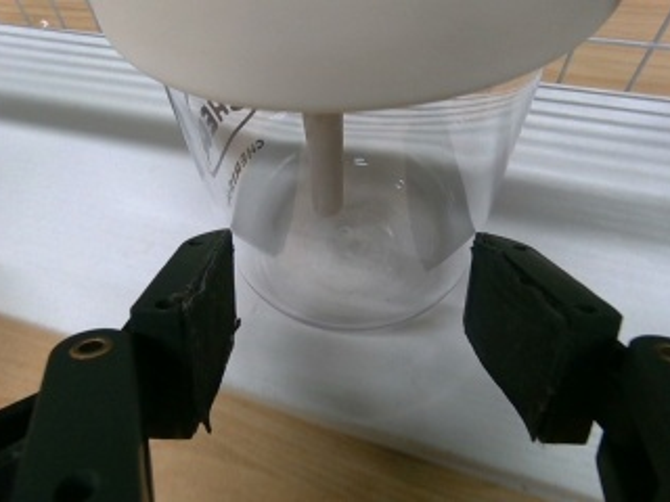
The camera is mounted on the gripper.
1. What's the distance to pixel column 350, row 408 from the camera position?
12.0 cm
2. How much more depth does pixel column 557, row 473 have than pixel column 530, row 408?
3.0 cm
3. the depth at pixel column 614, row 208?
15.2 cm
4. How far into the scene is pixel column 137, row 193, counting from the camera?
16.7 cm
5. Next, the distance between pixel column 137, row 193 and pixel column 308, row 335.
9.1 cm
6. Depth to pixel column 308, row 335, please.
12.4 cm
